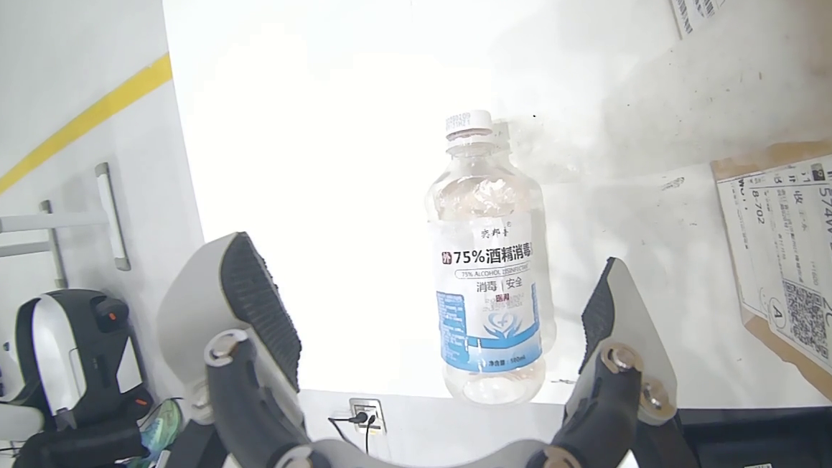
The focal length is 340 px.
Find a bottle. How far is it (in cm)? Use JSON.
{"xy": [482, 205], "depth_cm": 19.1}
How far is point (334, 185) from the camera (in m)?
0.292
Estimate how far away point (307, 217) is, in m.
0.308
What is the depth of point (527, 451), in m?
0.062
